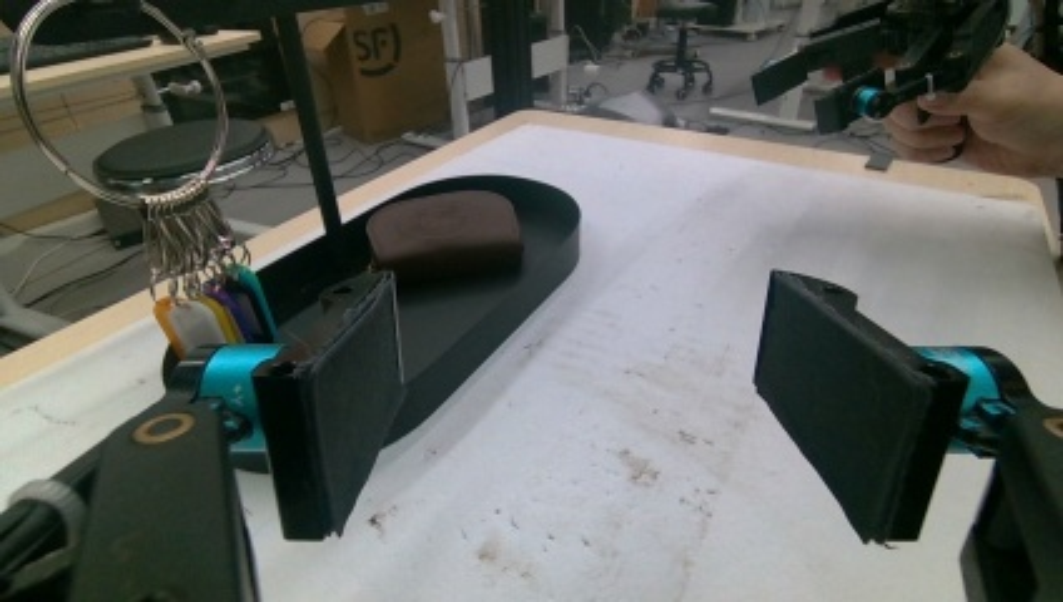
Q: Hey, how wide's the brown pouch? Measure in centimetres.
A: 10.1
